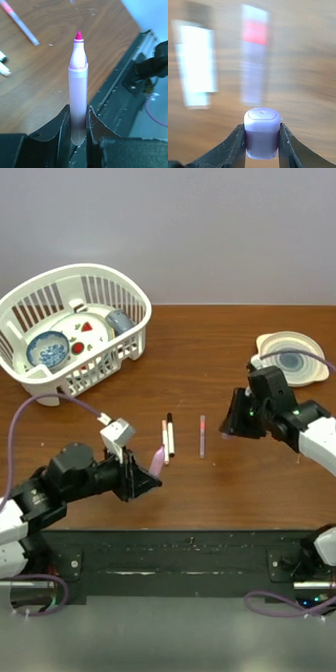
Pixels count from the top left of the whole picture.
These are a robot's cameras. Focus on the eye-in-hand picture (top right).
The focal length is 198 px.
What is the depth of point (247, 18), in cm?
23.1
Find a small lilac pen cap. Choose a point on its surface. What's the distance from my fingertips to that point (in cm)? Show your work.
Where the fingertips would meet: pixel (262, 128), depth ≈ 14.9 cm
Small lilac pen cap: pixel (262, 122), depth ≈ 12.3 cm
Forward = object depth − fingertip depth = 12.3 − 14.9 = -2.6 cm
Right of the fingertips ≈ 0.0 cm
Down from the fingertips ≈ -0.7 cm
Distance = √(forward² + right² + down²) = √((-2.6)² + 0.0² + (-0.7)²) = 2.7 cm
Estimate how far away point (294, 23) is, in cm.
21.4
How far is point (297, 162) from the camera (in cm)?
7.8
